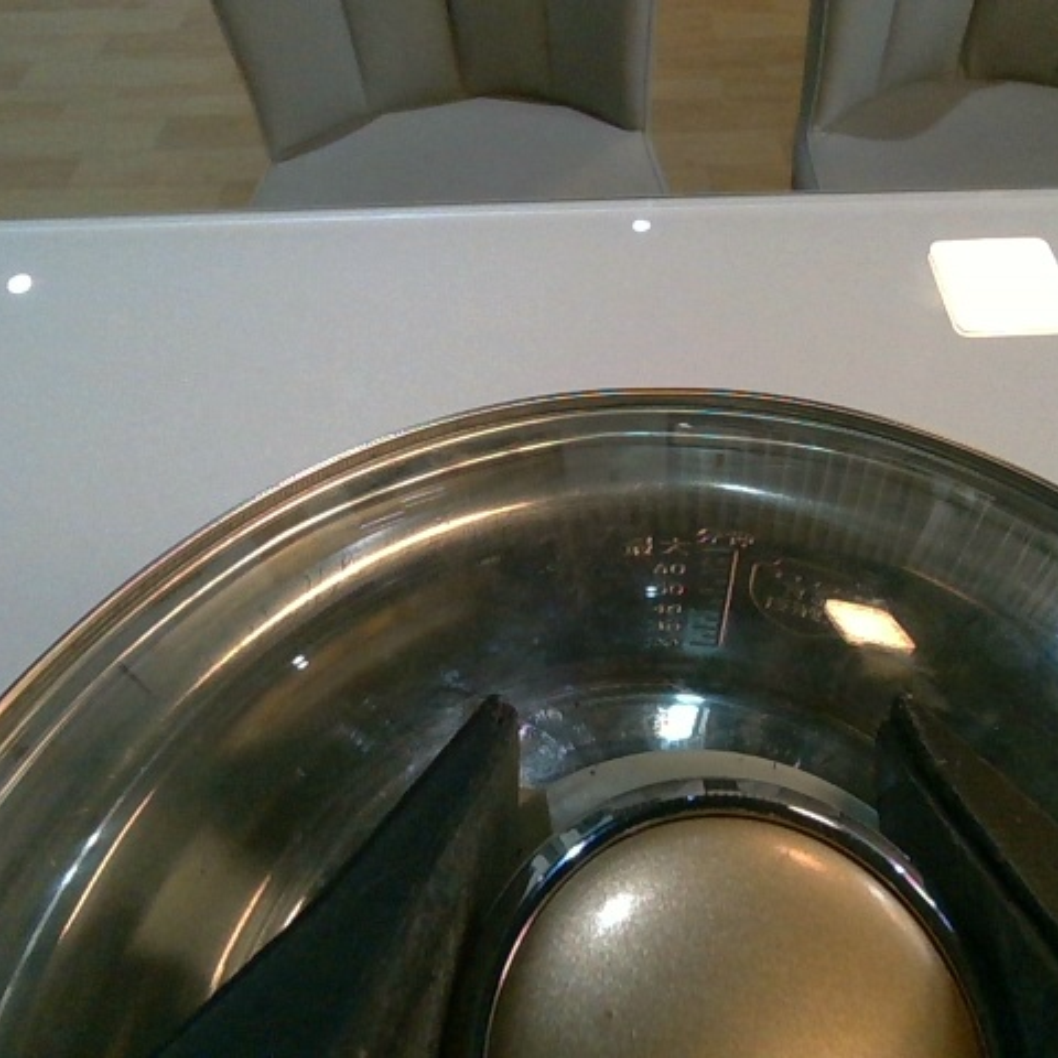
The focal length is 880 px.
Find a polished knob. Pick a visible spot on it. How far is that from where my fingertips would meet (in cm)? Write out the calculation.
Where the fingertips would meet: at (692, 726), depth ≈ 10.2 cm
Polished knob: at (717, 951), depth ≈ 7.4 cm
Ahead = object depth - fingertip depth = 7.4 - 10.2 = -2.8 cm
Right of the fingertips ≈ 0.0 cm
Down from the fingertips ≈ 1.3 cm
Distance = sqrt(ahead^2 + right^2 + down^2) = sqrt((-2.8)^2 + 0.0^2 + 1.3^2) = 3.1 cm
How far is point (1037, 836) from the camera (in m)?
0.076
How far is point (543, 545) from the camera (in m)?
0.181
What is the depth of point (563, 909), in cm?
7.6
